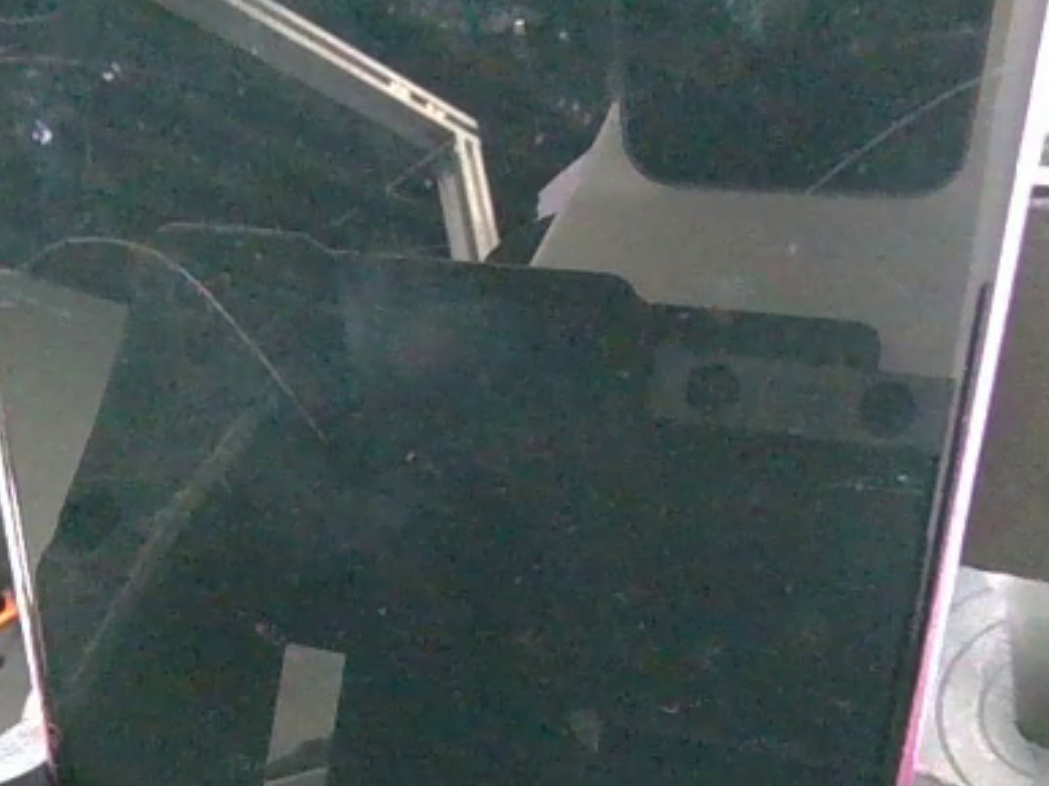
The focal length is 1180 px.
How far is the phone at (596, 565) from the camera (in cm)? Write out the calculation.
Real size ≈ 6.8 cm
Edge pixels: (28, 565), (952, 565)
Size in the image = 952 - 28 = 924 px
Distance = focal length × real size / size in the image = 1180 × 6.8 / 924 = 8.7 cm
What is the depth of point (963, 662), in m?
0.296
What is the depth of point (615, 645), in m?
0.082
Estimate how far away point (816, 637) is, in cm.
7.9
